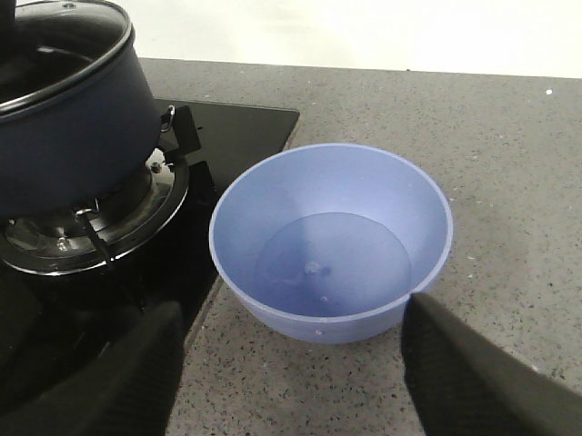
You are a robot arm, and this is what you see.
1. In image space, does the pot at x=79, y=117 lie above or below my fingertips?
above
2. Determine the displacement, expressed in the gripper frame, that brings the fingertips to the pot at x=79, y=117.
left: 0.133 m, then up: 0.025 m, then forward: 0.188 m
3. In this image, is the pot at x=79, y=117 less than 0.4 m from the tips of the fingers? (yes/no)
yes
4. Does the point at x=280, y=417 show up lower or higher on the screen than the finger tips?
lower
